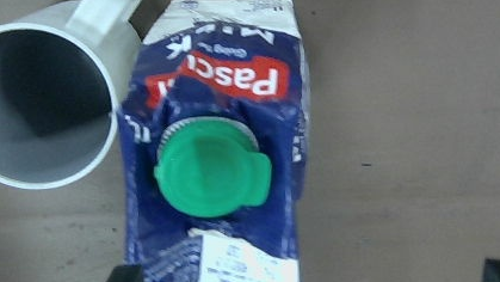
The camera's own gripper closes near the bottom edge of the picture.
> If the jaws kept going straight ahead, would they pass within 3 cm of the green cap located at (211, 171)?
no
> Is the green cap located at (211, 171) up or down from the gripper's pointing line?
up
